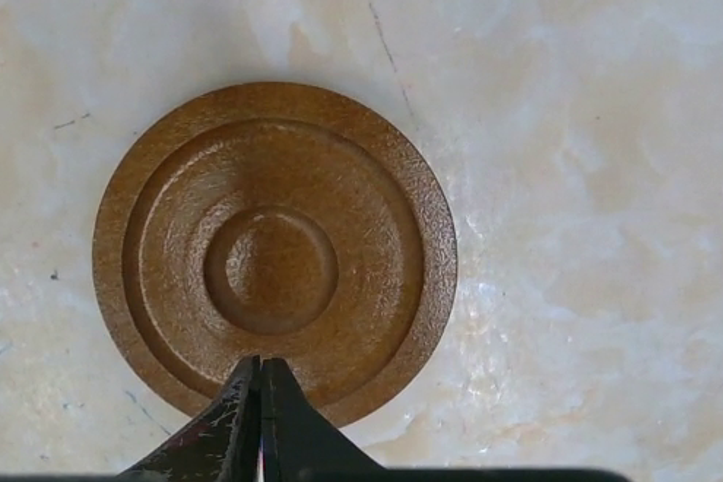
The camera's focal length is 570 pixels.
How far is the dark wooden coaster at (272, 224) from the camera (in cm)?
17.4
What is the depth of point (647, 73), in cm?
16.2
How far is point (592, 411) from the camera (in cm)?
19.0
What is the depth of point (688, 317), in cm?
18.0
